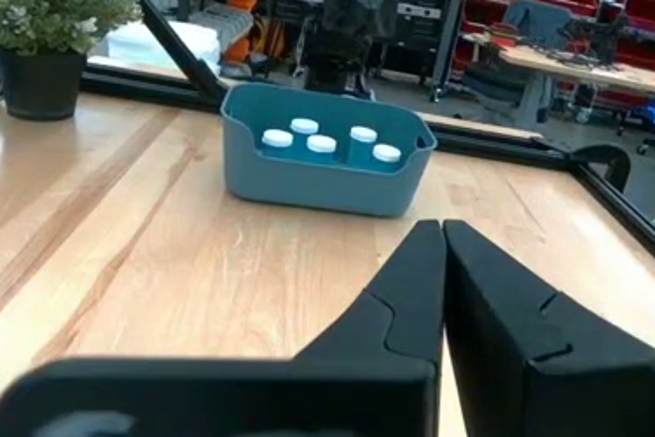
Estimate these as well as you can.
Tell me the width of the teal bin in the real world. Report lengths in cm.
roughly 18.3 cm

